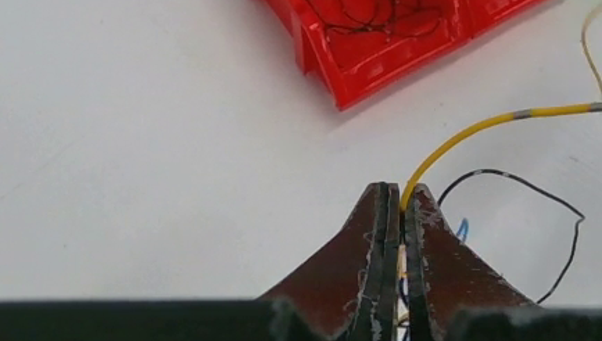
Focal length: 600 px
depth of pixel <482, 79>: 46.1 centimeters.
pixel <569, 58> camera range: 46.4 centimeters.
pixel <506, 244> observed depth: 40.9 centimeters.
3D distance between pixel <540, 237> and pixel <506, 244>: 2.5 centimeters.
